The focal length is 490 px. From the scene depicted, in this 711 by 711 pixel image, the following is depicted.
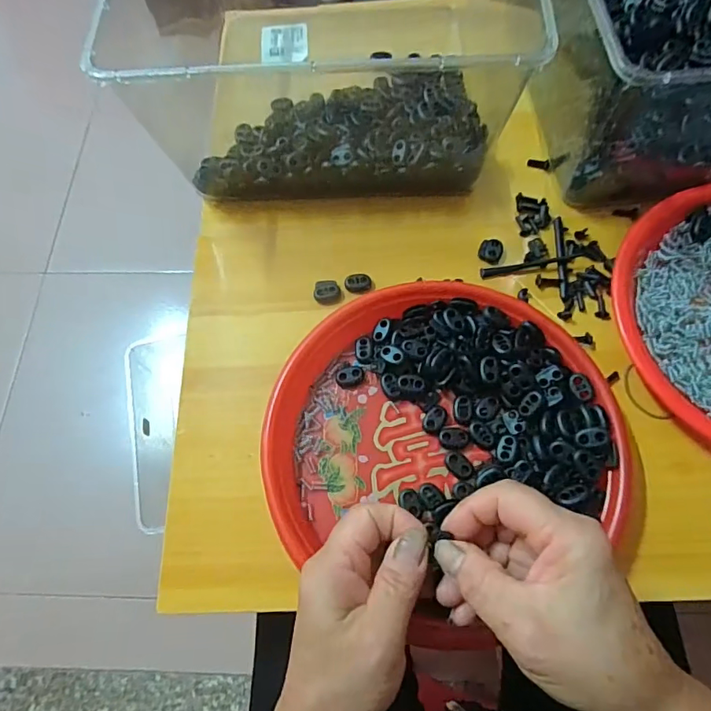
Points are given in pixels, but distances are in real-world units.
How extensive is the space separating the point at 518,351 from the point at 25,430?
0.964 m

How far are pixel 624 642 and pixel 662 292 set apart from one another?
277 mm

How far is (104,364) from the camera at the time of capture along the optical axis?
41.69 inches

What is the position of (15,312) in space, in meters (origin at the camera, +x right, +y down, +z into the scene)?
(-1.056, -0.133, 1.517)

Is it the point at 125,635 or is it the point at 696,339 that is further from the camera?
the point at 125,635

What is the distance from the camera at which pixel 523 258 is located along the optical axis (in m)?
0.404

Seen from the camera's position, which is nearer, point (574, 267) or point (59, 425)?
point (574, 267)

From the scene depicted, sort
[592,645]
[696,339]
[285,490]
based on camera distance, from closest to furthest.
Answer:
[592,645]
[285,490]
[696,339]

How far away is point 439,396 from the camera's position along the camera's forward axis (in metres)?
0.362

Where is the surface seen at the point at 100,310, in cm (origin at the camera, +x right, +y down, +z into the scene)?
(-55.4, -9.8, 106.1)

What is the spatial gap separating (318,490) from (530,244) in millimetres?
262

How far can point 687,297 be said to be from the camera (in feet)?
1.234

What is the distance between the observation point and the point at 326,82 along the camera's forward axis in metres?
0.486

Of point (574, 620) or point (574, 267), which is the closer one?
point (574, 620)

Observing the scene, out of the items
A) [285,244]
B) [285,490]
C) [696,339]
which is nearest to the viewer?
[285,490]

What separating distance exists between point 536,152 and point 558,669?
40.4cm

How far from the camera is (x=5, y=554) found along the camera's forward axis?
0.859 metres

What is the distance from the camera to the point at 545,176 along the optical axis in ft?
1.416

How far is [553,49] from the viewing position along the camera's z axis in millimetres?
293

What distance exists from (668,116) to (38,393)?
107.1 cm

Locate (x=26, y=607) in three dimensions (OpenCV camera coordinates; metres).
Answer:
(-0.543, 0.416, 0.806)

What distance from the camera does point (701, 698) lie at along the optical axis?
0.679 feet

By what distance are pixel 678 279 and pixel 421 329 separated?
0.206m
